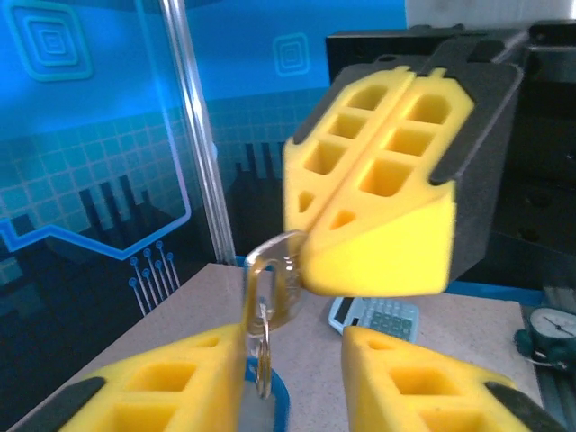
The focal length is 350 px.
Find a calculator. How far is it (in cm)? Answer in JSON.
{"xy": [392, 317], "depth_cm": 61.2}
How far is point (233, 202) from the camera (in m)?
0.91
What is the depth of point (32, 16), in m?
0.53
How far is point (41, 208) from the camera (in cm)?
55.2
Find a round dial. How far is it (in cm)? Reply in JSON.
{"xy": [553, 323], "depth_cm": 51.6}
